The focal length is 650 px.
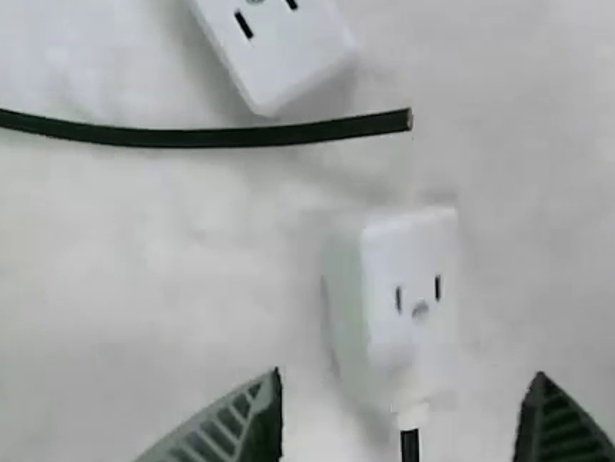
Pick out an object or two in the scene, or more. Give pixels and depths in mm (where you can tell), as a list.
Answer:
- corded outlet (392, 306): 162 mm
- loose cord (170, 138)

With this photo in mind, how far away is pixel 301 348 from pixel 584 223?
7.7 centimetres

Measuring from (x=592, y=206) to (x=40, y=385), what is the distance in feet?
0.494

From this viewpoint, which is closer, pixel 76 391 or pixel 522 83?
pixel 522 83

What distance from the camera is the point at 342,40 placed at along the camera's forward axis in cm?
15.1

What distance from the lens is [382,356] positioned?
166mm

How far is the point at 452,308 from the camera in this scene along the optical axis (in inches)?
6.49

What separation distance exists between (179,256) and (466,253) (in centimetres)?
7.2

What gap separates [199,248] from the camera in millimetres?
165

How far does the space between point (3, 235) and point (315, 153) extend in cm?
8.2

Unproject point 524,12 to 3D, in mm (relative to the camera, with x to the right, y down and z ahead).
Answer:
(48, -48, 148)

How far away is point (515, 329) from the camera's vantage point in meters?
0.166

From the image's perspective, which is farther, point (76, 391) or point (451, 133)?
point (76, 391)

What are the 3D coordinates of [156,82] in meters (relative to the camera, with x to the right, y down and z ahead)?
(-0.035, -0.035, 0.155)

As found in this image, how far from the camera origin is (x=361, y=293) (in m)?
0.163

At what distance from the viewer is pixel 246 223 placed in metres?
0.162

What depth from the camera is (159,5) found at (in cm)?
15.1
